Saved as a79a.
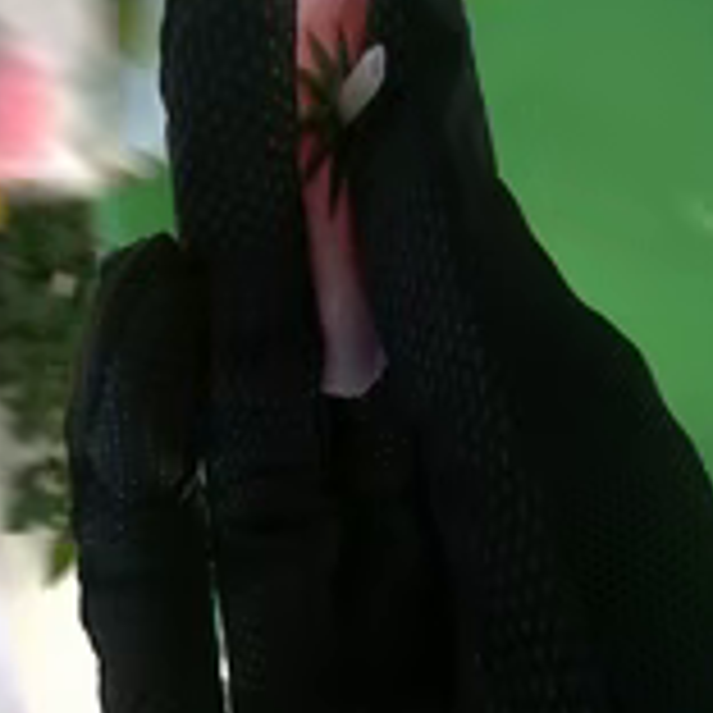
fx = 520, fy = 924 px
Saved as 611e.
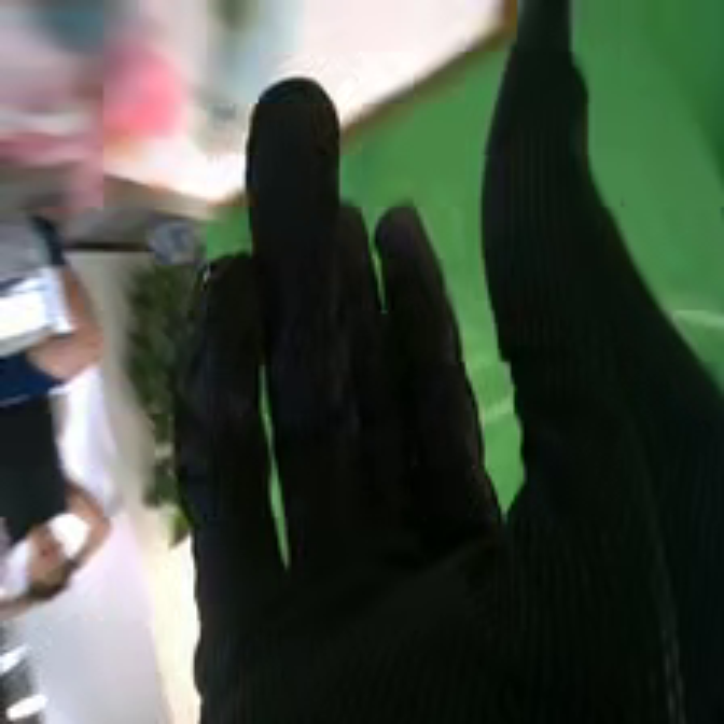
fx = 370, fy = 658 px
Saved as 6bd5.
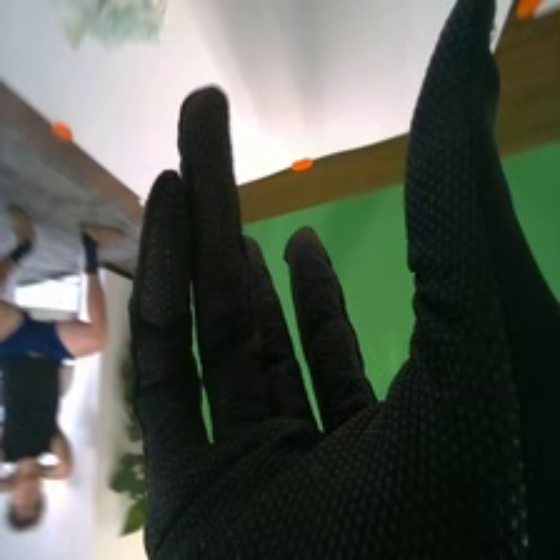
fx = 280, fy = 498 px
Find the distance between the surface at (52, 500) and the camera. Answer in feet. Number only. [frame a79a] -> 8.2
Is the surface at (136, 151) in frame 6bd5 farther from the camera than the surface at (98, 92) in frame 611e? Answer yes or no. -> yes
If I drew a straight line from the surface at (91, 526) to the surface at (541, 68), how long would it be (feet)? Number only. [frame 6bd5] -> 9.0
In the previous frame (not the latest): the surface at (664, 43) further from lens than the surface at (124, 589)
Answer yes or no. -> no
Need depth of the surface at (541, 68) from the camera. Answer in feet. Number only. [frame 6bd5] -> 0.6
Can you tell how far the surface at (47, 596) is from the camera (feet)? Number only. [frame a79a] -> 8.0
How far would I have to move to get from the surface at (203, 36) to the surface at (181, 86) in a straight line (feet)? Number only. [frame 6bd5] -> 0.1
